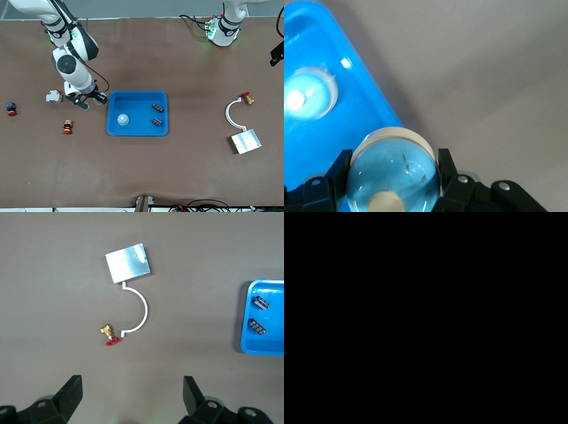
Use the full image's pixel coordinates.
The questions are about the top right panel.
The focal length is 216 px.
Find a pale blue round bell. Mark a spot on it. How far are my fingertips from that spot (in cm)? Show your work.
Where the fingertips would meet: pixel (395, 158), depth ≈ 16.4 cm
Pale blue round bell: pixel (394, 170), depth ≈ 12.0 cm
Forward = object depth - fingertip depth = 12.0 - 16.4 = -4.4 cm
Right of the fingertips ≈ 0.3 cm
Down from the fingertips ≈ -0.9 cm
Total distance = sqrt(forward^2 + right^2 + down^2) = sqrt((-4.4)^2 + 0.3^2 + (-0.9)^2) = 4.5 cm
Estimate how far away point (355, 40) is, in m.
0.26
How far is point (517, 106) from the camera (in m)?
0.27
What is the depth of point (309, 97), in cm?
23.6
